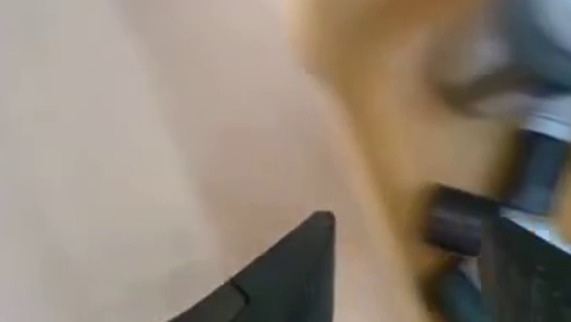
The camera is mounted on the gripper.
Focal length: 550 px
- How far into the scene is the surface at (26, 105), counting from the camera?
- approx. 18.8 cm
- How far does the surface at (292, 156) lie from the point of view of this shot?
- approx. 18.2 cm
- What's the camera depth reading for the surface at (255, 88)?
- approx. 18.3 cm
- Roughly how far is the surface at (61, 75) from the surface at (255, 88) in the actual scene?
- approx. 6.2 cm
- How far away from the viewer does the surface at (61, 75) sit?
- approx. 18.7 cm
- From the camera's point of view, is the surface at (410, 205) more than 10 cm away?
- yes
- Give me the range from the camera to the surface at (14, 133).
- approx. 18.8 cm
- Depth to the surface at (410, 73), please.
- approx. 17.8 cm
